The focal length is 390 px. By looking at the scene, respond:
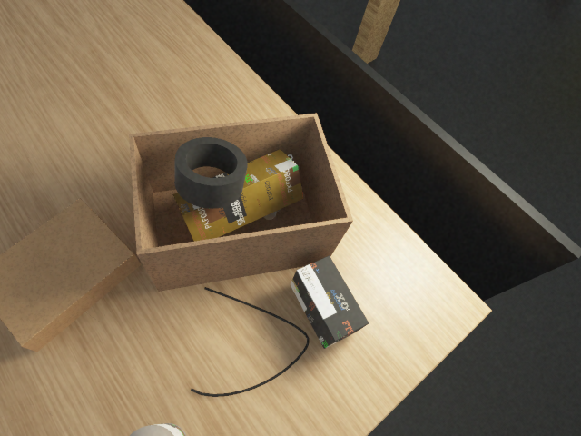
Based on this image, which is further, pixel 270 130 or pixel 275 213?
pixel 275 213

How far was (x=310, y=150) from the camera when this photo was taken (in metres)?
0.69

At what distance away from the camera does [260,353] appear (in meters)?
0.62

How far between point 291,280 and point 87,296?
334mm

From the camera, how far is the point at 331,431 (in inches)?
23.23

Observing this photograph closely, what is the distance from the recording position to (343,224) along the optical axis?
567 mm

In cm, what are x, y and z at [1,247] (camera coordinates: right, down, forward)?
(-50.1, 5.1, 64.0)

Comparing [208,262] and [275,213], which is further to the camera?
[275,213]

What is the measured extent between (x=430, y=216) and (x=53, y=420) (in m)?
0.79

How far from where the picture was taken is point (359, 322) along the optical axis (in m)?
0.59

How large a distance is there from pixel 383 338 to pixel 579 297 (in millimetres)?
1272

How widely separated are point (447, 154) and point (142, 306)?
611mm

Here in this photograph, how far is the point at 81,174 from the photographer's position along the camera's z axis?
0.72 meters

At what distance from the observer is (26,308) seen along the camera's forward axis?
55.3 centimetres

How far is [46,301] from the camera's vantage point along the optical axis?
0.56 m

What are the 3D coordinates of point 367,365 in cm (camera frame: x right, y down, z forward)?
(12.3, 23.8, 64.1)
